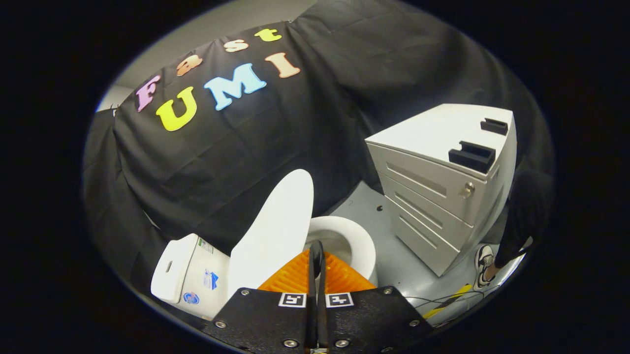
Between the surface at (240, 151) and the surface at (193, 244), which is further from where the shot was taken?
=> the surface at (240, 151)
Now determine: the surface at (287, 147) or the surface at (450, 164), which is farther from the camera?
=> the surface at (287, 147)
am i right that the surface at (364, 216) is further from camera than the surface at (341, 137)
Answer yes or no.
=> no
How much distance separates the camera from the surface at (336, 205)? Answer in inches.
=> 48.0 inches
How far from the surface at (341, 137) is the surface at (287, 147)? Answer in inches.
=> 16.8 inches
How far do you reckon the surface at (240, 151) is from the surface at (450, 164)? Answer in inches.
=> 38.7 inches
